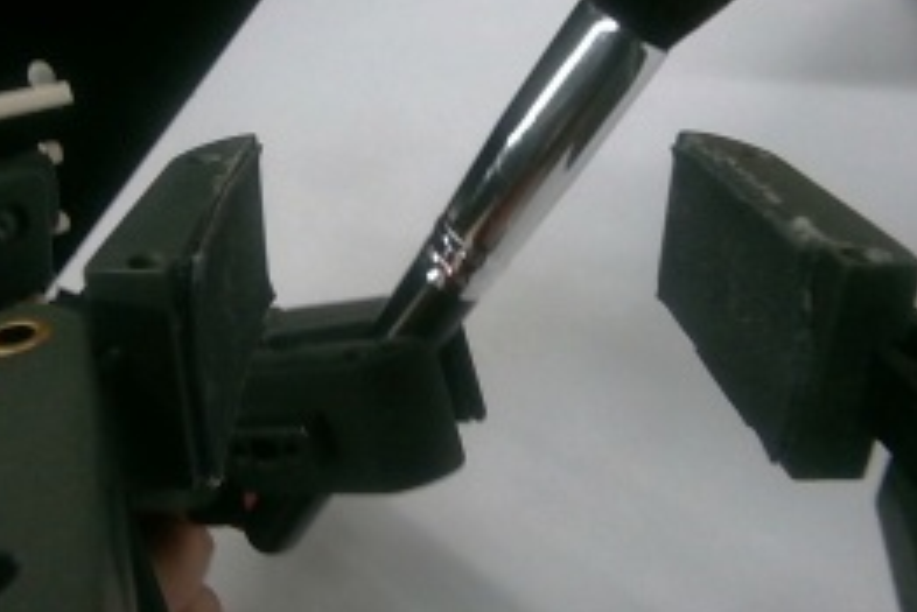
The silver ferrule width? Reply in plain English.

The physical width of the silver ferrule comes out to 1.2 cm.

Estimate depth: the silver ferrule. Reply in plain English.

From where the picture was taken, the silver ferrule is about 9.6 cm away.

